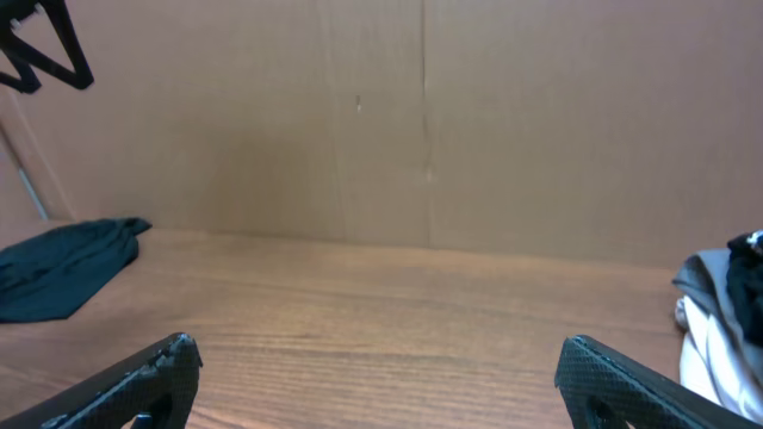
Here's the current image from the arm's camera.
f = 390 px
**Question:** In this wrist-cam shot, is the black garment near 745,260 on the left or the right side of the fingers?
**Answer:** right

**Question:** What's the remaining forward stroke to the black garment near 745,260, in m?
**Answer:** 0.23

